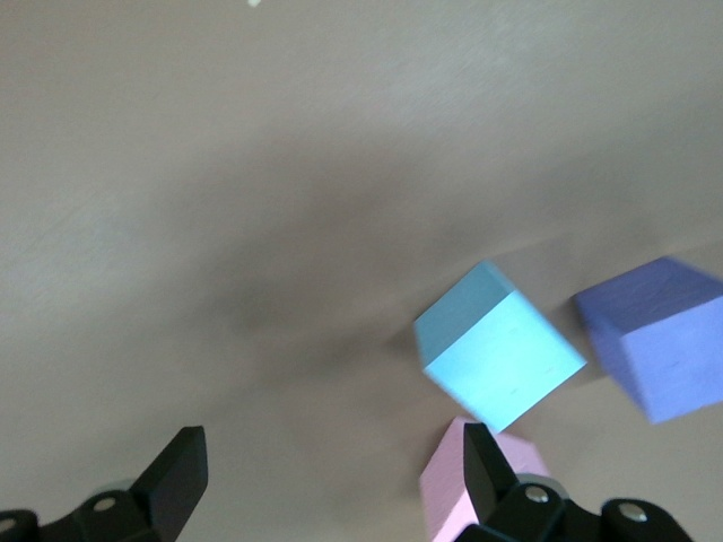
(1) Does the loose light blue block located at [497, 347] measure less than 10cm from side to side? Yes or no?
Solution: yes
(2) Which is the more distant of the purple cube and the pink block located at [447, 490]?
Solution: the pink block
